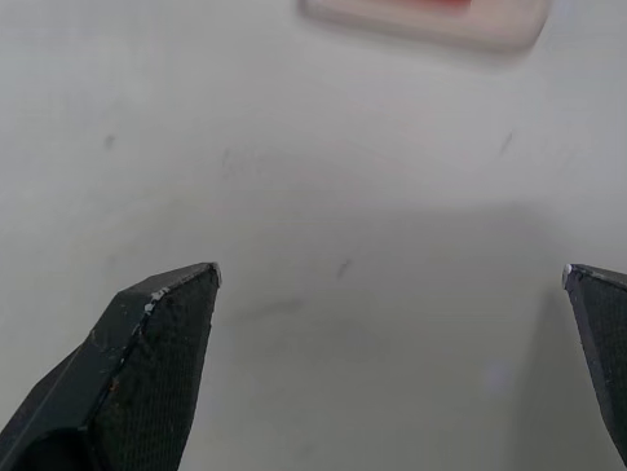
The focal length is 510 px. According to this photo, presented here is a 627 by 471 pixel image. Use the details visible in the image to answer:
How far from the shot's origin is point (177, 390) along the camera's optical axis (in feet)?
0.26

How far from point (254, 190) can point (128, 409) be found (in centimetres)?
6.5

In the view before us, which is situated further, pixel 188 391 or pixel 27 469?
pixel 188 391

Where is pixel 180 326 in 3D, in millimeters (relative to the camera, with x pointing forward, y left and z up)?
(81, 21, -14)

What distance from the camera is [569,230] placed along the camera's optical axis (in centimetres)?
10.9

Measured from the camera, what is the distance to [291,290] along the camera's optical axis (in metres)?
0.11

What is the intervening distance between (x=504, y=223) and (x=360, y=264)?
0.03 metres

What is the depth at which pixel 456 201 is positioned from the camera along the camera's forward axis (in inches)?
4.49

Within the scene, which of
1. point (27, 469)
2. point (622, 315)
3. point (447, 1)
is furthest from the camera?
point (447, 1)

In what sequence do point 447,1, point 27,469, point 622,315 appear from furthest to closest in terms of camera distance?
point 447,1
point 622,315
point 27,469

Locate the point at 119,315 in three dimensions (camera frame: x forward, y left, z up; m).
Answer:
(0.072, 0.027, -0.011)

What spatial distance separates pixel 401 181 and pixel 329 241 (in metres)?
0.02

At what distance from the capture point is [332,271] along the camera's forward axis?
0.361ft

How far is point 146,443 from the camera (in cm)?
6.9

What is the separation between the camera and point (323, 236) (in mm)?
114

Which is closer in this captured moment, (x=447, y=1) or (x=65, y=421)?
(x=65, y=421)

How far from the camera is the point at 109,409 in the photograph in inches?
2.42

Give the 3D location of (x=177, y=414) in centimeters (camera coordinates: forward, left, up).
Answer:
(7.8, 2.0, -2.7)

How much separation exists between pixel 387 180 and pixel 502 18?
0.05 metres

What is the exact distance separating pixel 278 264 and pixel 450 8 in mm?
77

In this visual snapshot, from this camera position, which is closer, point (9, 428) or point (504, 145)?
point (9, 428)

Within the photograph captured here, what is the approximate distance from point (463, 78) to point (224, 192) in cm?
6.4

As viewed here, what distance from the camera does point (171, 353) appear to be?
7.7 cm
